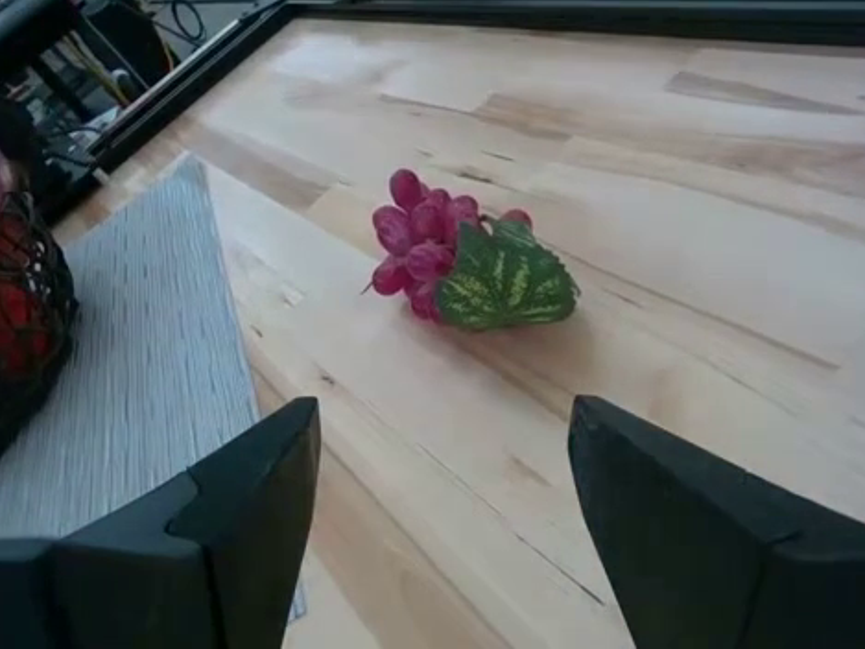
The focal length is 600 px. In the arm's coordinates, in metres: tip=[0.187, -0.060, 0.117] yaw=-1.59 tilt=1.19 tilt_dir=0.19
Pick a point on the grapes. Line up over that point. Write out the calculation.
Grapes: pixel (462, 268)
Going straight down, the gripper lands at: (613, 628)
Gap right in the picture ≈ -0.016 m
Gap up in the picture ≈ 0.125 m
Picture right, in the arm's axes = (cos(yaw), sin(yaw)) = (cos(-1.59), sin(-1.59)) = (-0.019, -1.000)
Picture up, in the arm's axes = (-sin(yaw), cos(yaw)) = (1.000, -0.019)
Move = gap right · picture right + gap up · picture up = -0.016 · (-0.019, -1.000) + 0.125 · (1.000, -0.019) = (0.125, 0.014) m
Goal = tip + move = (0.187, -0.060) + (0.125, 0.014) = (0.312, -0.046) m
Length of the move = √(0.125² + 0.014²) = 0.126 m
Lined up before moving (within 0.02 m)? 0.126 ≥ 0.02, so no
